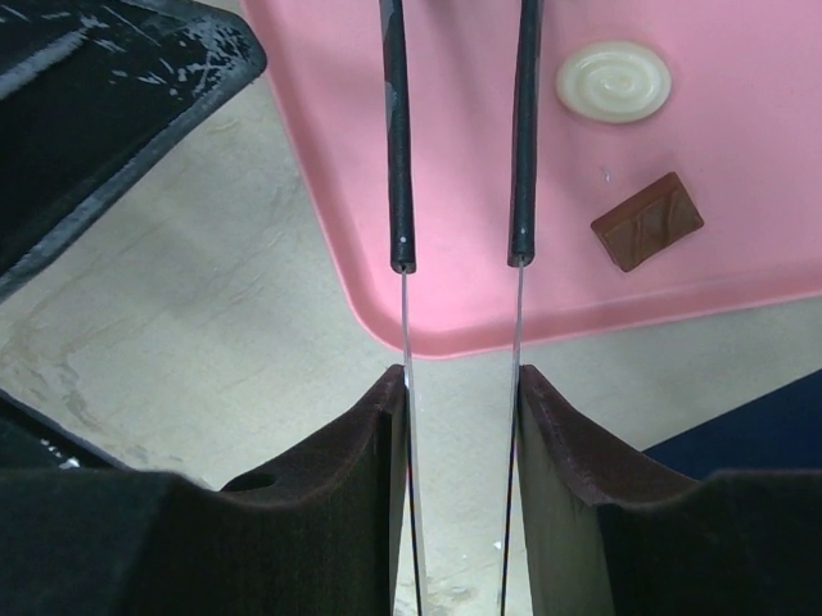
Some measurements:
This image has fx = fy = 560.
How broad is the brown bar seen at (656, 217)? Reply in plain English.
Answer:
Looks like 0.8 in.
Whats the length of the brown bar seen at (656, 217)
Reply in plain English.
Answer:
It's 1.3 in long.
